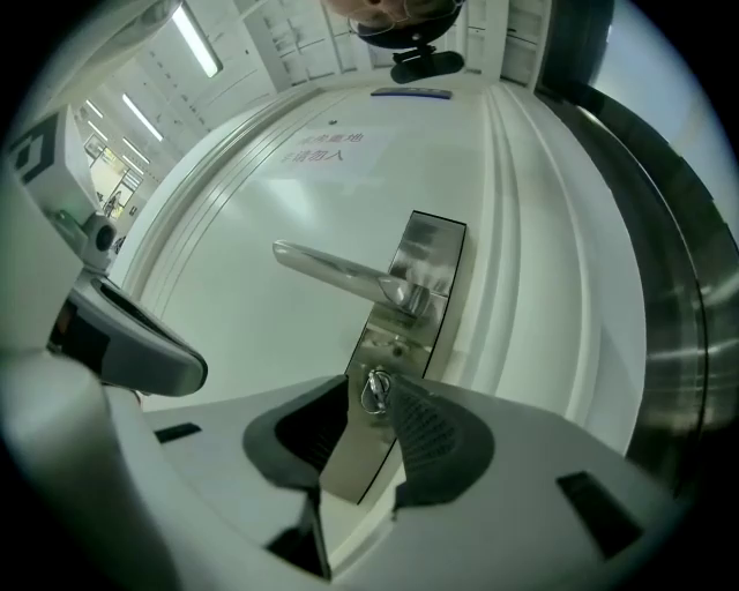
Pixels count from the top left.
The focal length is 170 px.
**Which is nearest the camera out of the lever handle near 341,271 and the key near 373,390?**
lever handle

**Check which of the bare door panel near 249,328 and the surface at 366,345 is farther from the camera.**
bare door panel near 249,328

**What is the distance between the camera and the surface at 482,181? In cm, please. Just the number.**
21

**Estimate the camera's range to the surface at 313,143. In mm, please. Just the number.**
311

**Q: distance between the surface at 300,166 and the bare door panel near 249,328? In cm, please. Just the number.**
31

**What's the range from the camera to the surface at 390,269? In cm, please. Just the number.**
18

